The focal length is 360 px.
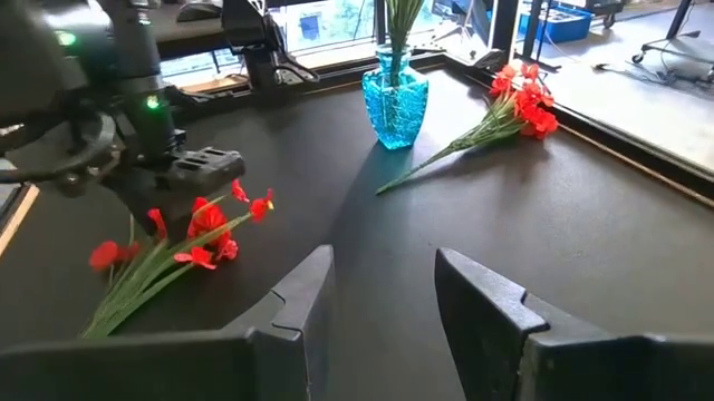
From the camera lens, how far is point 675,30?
320.5cm

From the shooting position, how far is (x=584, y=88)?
2.700m

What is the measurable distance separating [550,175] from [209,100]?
554 mm

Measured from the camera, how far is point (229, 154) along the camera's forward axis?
0.304 m

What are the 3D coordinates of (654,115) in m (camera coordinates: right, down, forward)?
(1.872, -0.565, 2.330)

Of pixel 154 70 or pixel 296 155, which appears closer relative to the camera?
pixel 154 70

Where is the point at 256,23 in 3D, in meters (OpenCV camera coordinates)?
(-0.173, -0.283, 0.571)

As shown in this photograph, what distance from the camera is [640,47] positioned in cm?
320.3

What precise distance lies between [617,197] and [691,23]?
4.500 metres

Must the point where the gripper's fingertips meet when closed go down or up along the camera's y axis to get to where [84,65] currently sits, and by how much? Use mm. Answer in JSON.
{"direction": "up", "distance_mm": 98}

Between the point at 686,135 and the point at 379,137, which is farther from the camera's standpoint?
the point at 686,135

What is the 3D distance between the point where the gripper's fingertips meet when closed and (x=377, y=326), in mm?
198

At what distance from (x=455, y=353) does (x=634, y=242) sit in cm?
34.0

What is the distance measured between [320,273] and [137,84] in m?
0.259

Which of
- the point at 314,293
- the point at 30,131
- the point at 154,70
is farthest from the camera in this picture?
the point at 154,70

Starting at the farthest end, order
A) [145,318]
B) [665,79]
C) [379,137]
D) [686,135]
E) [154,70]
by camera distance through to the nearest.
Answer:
[665,79], [686,135], [379,137], [145,318], [154,70]

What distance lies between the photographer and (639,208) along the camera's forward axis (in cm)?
37.5

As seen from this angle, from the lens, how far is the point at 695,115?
2295 mm

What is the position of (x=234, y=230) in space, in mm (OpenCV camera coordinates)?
(-142, 30, 393)

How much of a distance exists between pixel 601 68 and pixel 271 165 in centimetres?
344.5

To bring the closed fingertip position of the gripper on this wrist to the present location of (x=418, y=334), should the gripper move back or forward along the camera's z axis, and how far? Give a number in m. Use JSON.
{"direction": "forward", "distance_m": 0.173}

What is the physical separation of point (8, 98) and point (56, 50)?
0.038 metres

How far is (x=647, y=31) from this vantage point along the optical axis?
11.701 feet

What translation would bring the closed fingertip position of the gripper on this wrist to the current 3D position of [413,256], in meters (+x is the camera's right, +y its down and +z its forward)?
(0.035, 0.033, 0.236)

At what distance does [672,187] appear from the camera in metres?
0.398

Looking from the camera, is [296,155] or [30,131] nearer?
[30,131]

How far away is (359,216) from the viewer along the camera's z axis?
15.59 inches
